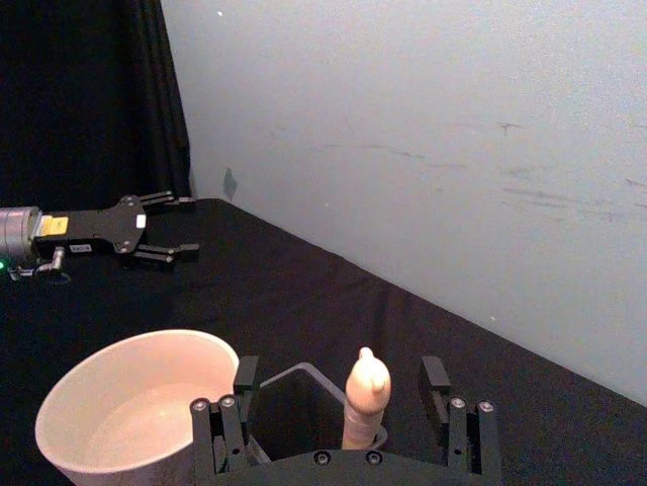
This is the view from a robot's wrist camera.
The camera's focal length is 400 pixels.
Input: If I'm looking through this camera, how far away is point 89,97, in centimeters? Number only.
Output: 87.3
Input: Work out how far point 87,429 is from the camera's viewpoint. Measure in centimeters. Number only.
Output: 28.5
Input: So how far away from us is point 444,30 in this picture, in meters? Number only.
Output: 0.394
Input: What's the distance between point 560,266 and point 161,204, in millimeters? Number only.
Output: 411
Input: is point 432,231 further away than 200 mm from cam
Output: Yes
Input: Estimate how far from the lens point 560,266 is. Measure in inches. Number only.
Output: 14.7
